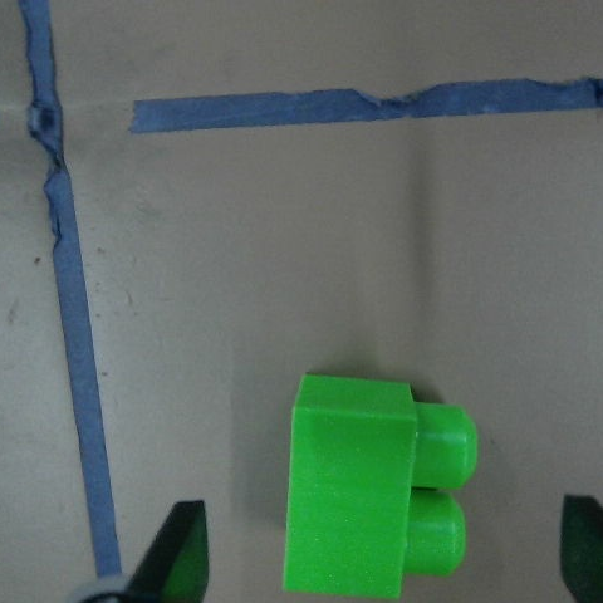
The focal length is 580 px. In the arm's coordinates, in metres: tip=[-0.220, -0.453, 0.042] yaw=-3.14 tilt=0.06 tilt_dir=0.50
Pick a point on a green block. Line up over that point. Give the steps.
Green block: at (366, 503)
Going straight down, the gripper lands at: (380, 484)
Offset right in the picture ≈ -0.004 m
Offset up in the picture ≈ -0.006 m
Picture right, in the arm's axes = (cos(yaw), sin(yaw)) = (cos(-3.14), sin(-3.14)) = (-1.000, -0.002)
Picture up, in the arm's axes = (-sin(yaw), cos(yaw)) = (0.002, -1.000)
Move = offset right · picture right + offset up · picture up = -0.004 · (-1.000, -0.002) + (-0.006) · (0.002, -1.000) = (0.004, 0.006) m
New position = tip + move = (-0.220, -0.453) + (0.004, 0.006) = (-0.216, -0.447) m
Length of the move = √(0.004² + 0.006²) = 0.007 m
Lined up to begin with (within 0.02 m)? 0.007 < 0.02, so yes
